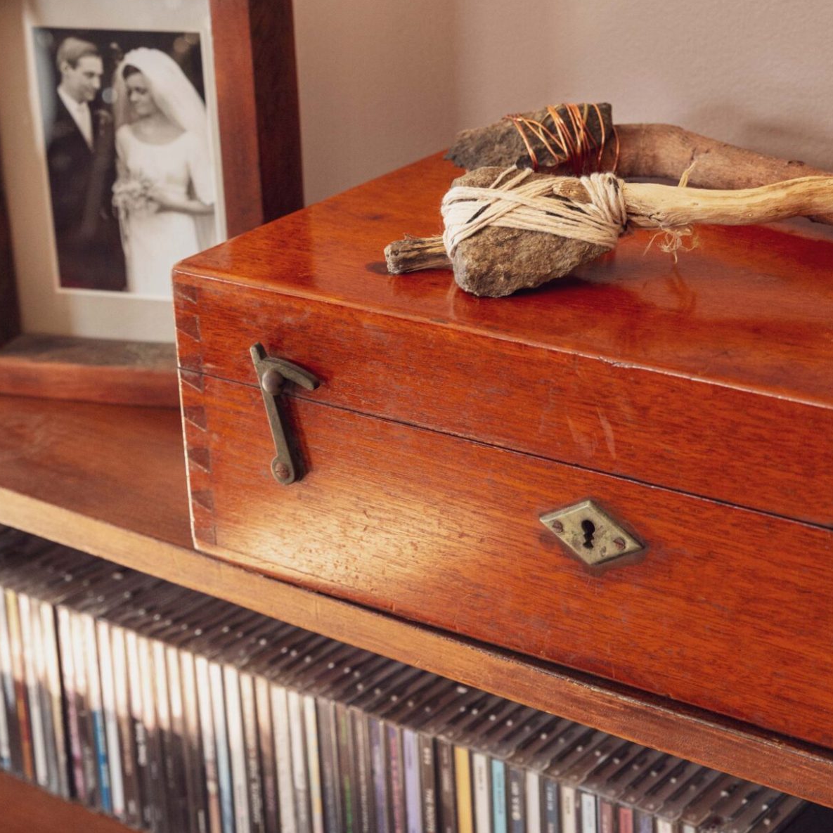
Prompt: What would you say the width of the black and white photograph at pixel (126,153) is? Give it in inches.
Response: roughly 4.3 inches

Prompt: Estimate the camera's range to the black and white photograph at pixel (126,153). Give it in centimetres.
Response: Its depth is about 150.7 centimetres.

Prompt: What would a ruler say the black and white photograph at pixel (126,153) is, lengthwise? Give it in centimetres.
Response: Best guess, 17.4 centimetres.

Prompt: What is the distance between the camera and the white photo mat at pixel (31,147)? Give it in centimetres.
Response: It's roughly 153.7 centimetres from the lens.

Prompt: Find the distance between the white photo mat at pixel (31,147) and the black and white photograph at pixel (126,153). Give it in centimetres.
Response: Somewhere around 7.6 centimetres.

